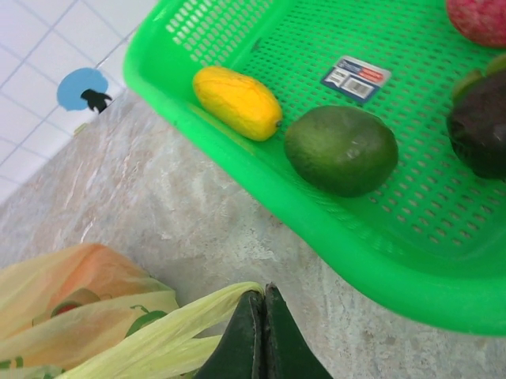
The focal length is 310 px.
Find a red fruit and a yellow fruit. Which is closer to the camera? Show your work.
Red fruit: pixel (478, 19), depth ~ 19.2 cm
Yellow fruit: pixel (231, 95), depth ~ 27.3 cm
Depths: 19.2 < 27.3
Closer to the camera: red fruit
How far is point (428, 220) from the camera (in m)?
0.20
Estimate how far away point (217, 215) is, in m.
0.29
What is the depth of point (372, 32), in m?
0.28
